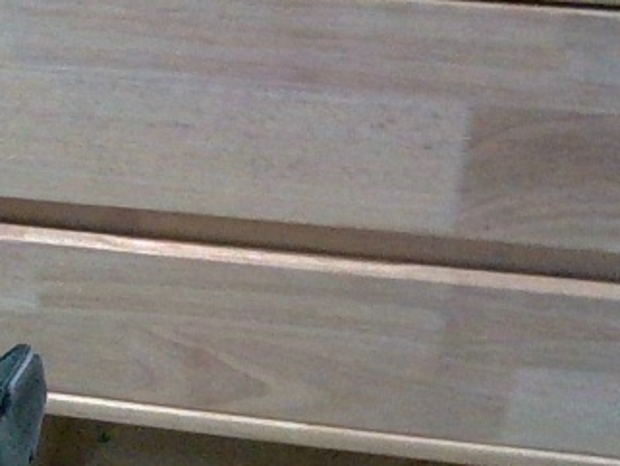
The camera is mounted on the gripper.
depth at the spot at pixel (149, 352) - 50cm.
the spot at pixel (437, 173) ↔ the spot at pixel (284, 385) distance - 18cm.
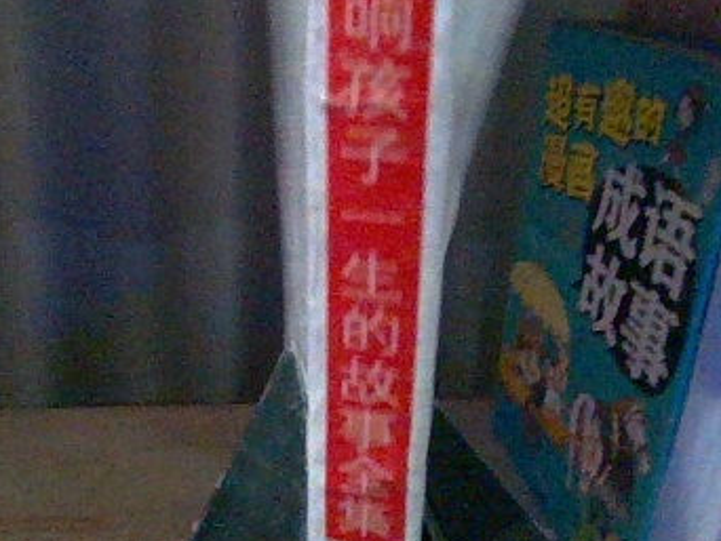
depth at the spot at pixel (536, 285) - 46cm.
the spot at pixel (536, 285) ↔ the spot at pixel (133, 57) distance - 29cm.
